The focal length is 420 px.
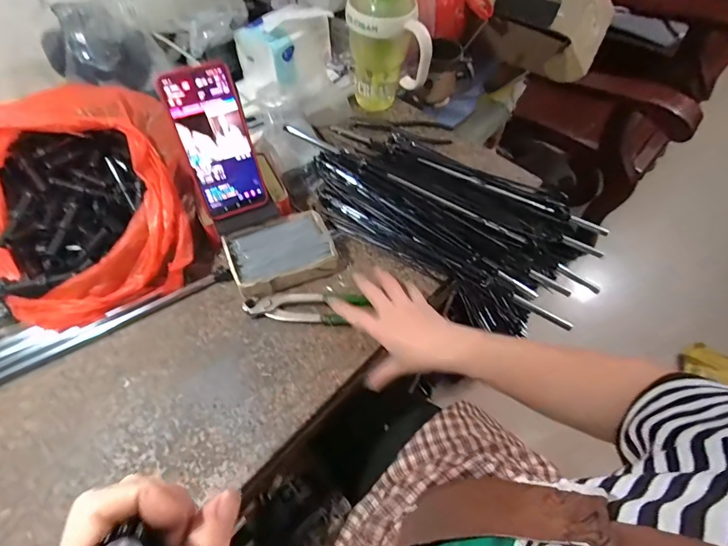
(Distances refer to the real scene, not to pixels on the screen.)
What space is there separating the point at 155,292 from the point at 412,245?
13.01 inches

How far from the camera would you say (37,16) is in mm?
591

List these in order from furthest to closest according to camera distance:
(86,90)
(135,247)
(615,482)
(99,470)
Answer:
(86,90) → (135,247) → (99,470) → (615,482)

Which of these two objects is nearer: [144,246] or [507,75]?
[144,246]

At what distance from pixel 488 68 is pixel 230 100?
2.768ft

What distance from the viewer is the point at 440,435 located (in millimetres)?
567

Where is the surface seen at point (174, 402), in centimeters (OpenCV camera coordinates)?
(-20.5, 14.0, 44.7)

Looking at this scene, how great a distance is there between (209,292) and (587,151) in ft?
4.158

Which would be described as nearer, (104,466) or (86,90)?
(104,466)

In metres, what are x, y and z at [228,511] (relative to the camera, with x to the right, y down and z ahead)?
(-0.062, 0.110, 0.192)

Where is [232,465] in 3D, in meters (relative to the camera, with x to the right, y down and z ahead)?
(-0.132, 0.193, 0.417)

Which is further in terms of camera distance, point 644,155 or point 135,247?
point 644,155

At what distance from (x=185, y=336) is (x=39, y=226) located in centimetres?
21.0

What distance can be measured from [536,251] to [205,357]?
441 mm

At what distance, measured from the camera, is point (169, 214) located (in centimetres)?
47.9

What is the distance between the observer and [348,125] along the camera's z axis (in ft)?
2.375

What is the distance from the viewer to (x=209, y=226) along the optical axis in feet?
1.721

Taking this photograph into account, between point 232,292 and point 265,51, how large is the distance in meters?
0.408

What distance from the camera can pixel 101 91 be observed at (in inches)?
20.47

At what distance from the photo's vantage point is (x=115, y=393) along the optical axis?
449mm

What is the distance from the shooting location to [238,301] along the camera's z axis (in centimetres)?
51.6

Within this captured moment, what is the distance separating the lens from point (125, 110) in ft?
1.648

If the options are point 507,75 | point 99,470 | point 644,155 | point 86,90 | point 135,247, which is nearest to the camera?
point 99,470
